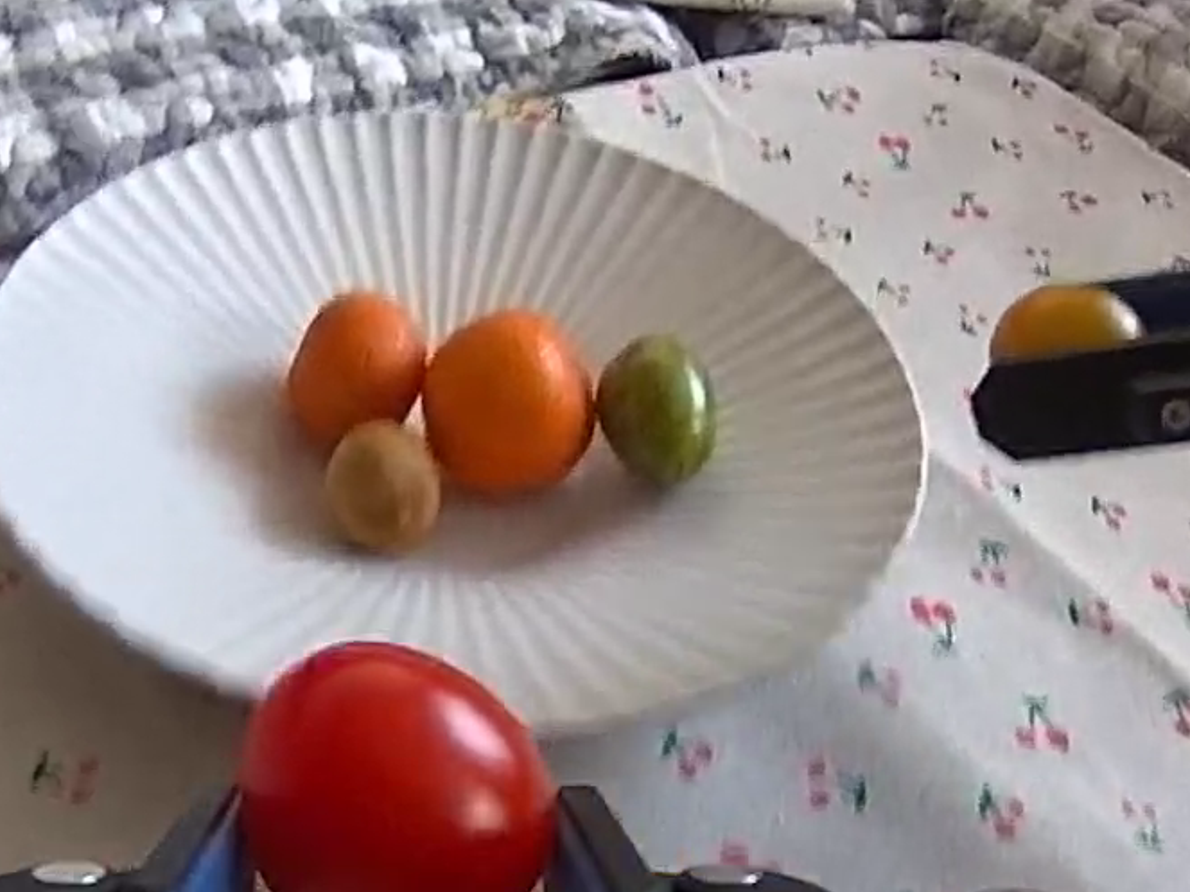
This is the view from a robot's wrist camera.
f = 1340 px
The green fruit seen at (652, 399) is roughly 1.1 inches across.
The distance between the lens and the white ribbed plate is 11.4 inches.
